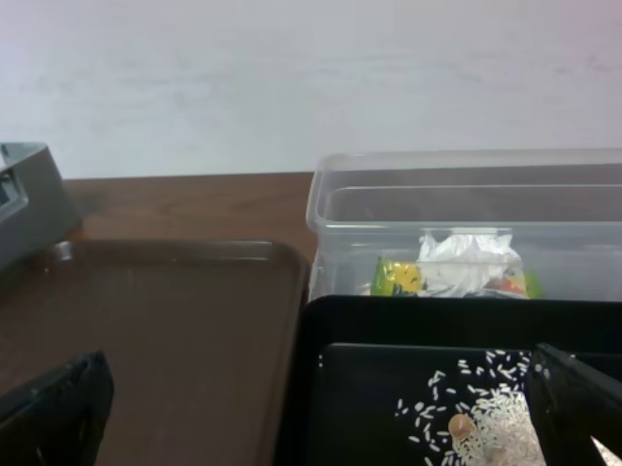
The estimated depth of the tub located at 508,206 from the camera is 39 centimeters.
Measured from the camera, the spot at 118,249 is 45 centimeters away.
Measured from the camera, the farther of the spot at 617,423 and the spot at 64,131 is the spot at 64,131.
